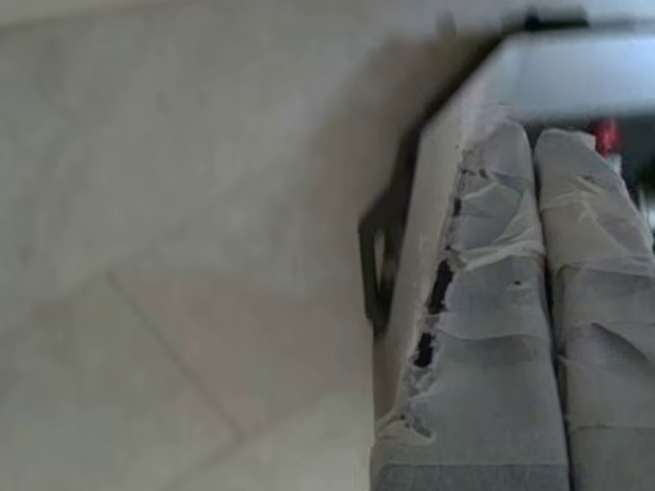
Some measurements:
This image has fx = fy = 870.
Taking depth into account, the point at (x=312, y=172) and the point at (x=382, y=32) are 0.21 meters apart.
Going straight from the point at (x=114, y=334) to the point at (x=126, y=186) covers 0.22 meters.
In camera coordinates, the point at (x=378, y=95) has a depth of 1.17 meters.
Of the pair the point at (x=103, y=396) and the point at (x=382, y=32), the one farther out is the point at (x=103, y=396).
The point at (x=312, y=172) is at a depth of 1.20 meters.
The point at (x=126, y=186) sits 1.21 meters from the camera.
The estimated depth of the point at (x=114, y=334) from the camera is 1.28 meters.
